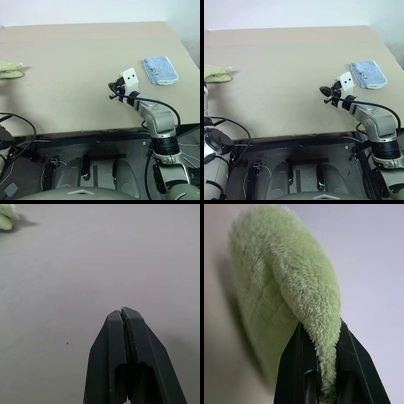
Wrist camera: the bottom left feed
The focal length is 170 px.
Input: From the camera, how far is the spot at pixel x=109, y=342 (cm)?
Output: 6.5 cm
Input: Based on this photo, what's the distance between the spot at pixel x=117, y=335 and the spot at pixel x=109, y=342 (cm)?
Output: 0.5 cm
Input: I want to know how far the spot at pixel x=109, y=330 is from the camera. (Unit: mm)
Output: 70 mm
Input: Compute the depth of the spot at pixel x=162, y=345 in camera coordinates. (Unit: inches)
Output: 2.6 in
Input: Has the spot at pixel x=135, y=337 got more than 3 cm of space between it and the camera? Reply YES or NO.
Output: YES
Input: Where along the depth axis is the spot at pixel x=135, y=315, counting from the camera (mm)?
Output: 78 mm
